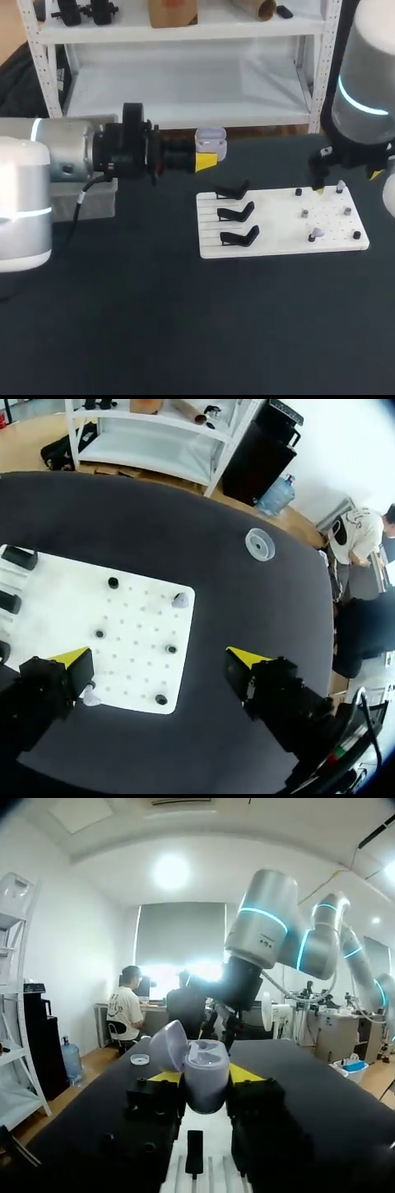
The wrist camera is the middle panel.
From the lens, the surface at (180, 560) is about 247 mm away.
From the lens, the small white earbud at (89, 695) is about 132 mm away.
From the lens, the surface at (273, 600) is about 290 mm away.
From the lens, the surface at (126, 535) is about 228 mm away.
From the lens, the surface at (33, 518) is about 179 mm away.
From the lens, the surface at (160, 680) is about 190 mm away.
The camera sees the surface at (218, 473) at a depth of 1105 mm.
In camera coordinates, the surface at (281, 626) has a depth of 282 mm.
